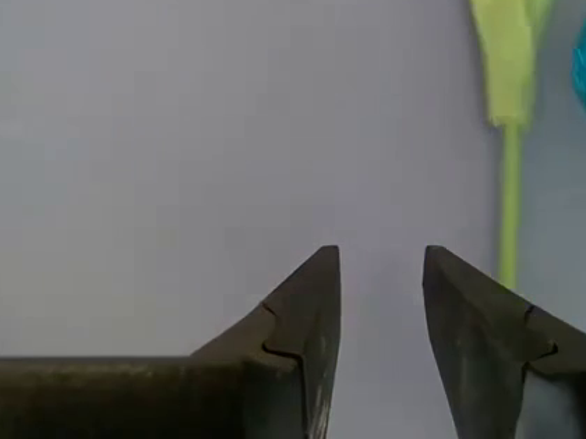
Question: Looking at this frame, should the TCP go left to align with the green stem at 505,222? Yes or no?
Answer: No.

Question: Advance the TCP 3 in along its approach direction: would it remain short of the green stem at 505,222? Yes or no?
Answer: No.

